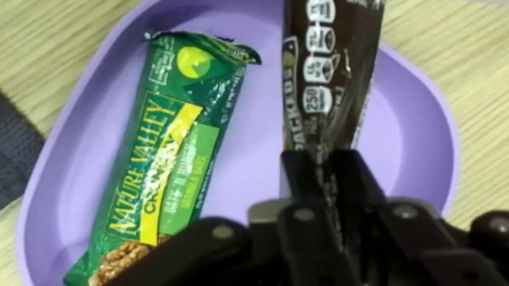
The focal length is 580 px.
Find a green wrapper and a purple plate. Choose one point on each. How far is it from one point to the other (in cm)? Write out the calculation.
Green wrapper: pixel (196, 64), depth ~ 24.7 cm
Purple plate: pixel (227, 5), depth ~ 26.8 cm
Offset in the image plane ~ 3.3 cm
Depth offset = 26.8 - 24.7 = 2.1 cm
Straight-line distance = sqrt(offset in the image plane**2 + depth offset**2) = sqrt(3.3**2 + 2.1**2) = 3.9 cm
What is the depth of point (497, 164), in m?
0.324
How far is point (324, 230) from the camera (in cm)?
12.3
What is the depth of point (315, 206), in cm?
13.4
